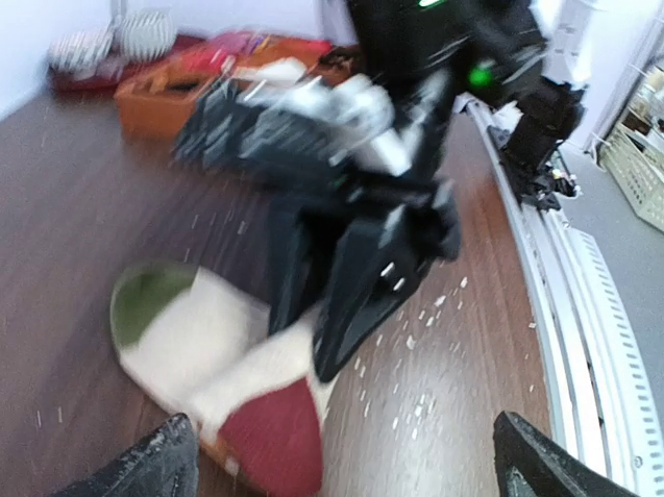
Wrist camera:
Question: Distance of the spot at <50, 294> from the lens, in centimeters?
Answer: 19.1 cm.

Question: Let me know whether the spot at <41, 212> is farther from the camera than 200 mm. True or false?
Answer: True.

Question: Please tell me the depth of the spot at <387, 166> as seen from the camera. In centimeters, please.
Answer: 15.0 cm.

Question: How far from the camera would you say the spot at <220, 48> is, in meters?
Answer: 0.422 m.

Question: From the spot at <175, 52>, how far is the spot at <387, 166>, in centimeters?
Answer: 58.7 cm.

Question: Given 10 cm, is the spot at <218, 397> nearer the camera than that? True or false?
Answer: False.

